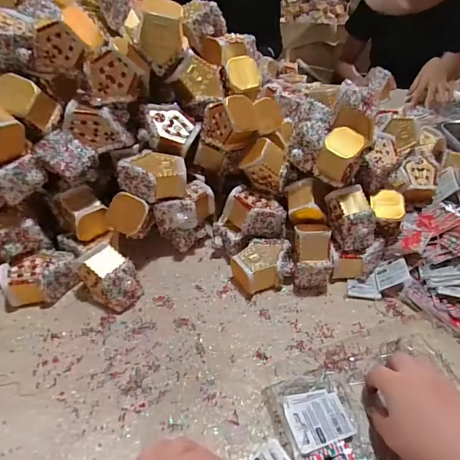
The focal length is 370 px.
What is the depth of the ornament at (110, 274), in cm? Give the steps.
Opposite edges: (92, 254), (130, 308)
Physical span ≈ 8.3 cm
Apparent span = √((130 − 92)² + (308 − 254)²) = 66 px
Depth = focal length × physical span ÷ apparent span = 370 × 8.3 ÷ 66 = 46.5 cm
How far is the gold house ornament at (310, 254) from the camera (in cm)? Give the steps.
Opposite edges: (312, 223), (313, 294)
Physical span ≈ 9.6 cm
Apparent span = √((313 − 312)² + (294 − 223)²) = 71 px
Depth = focal length × physical span ÷ apparent span = 370 × 9.6 ÷ 71 = 50.0 cm
